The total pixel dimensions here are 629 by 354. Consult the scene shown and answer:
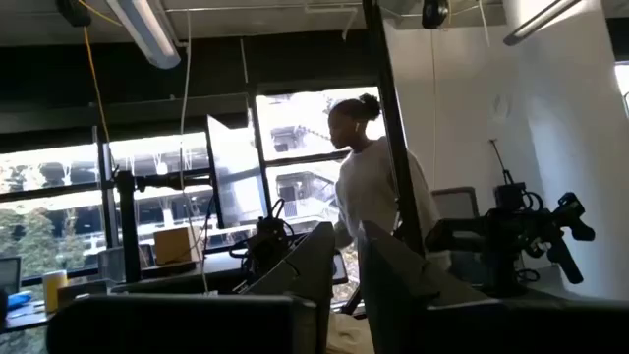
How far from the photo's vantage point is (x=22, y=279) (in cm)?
284.0

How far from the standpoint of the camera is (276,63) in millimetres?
3398

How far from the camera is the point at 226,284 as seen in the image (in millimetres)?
1011

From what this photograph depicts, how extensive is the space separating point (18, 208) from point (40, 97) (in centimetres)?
104.0

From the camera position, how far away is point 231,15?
9.889 ft

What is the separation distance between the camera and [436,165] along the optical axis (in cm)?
326.0

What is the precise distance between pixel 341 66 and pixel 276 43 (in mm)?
744

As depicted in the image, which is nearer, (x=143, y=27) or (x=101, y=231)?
(x=143, y=27)

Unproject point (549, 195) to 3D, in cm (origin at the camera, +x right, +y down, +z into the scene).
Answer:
(208.8, 13.4, 283.1)

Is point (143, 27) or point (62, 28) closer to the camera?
point (143, 27)

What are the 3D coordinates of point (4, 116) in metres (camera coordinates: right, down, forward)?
(-2.790, -0.568, 2.810)

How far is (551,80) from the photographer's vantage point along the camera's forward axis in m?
2.796

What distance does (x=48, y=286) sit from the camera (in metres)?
1.668

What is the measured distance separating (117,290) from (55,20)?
2.786 m

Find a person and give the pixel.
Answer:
(373, 187)

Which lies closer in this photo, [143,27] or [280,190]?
[143,27]

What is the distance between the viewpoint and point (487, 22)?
343.0cm

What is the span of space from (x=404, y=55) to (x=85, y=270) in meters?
3.826
